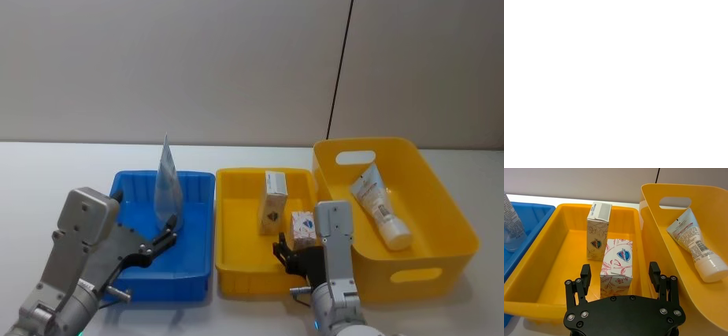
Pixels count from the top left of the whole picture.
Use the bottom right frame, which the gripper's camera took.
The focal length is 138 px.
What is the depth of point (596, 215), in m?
0.216
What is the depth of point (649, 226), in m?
0.226
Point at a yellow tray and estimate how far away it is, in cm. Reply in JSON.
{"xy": [557, 256], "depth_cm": 28.5}
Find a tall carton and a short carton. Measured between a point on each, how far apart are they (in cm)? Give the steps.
Tall carton: pixel (597, 231), depth ≈ 22.5 cm
Short carton: pixel (616, 263), depth ≈ 14.9 cm
Offset across the image ≈ 5.6 cm
Depth offset = 22.5 - 14.9 = 7.6 cm
Total distance = sqrt(offset across the image^2 + depth offset^2) = sqrt(5.6^2 + 7.6^2) = 9.4 cm
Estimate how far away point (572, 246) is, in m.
0.307
